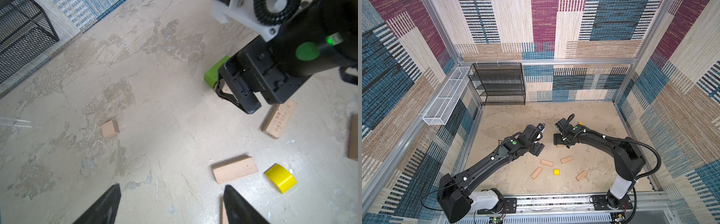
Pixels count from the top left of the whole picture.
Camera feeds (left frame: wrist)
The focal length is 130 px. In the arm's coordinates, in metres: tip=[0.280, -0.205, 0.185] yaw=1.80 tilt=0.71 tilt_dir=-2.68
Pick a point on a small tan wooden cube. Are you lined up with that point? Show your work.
Small tan wooden cube: at (109, 128)
Spot straight below the gripper: (187, 153)
Offset right in the picture ≈ -0.172 m
Offset up in the picture ≈ 0.049 m
Picture right, in the arm's axes = (cos(yaw), sin(yaw)) = (cos(1.80), sin(1.80)) = (-0.227, 0.974)
Picture up, in the arm's axes = (-sin(yaw), cos(yaw)) = (-0.974, -0.227)
Move = offset right · picture right + offset up · picture up = -0.172 · (-0.227, 0.974) + 0.049 · (-0.974, -0.227) = (-0.009, -0.179) m
Goal = tip + move = (0.280, -0.205) + (-0.009, -0.179) = (0.271, -0.384) m
Distance to move = √((-0.009)² + (-0.179)²) = 0.179 m
Lined up (within 0.02 m)? 0.179 ≥ 0.02, so no
